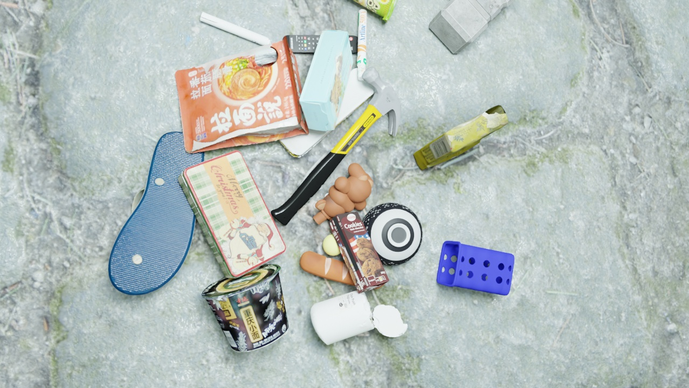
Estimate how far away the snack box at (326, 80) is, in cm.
87.1
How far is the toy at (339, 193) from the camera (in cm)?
91.4
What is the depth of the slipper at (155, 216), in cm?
86.1
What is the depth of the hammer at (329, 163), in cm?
91.4
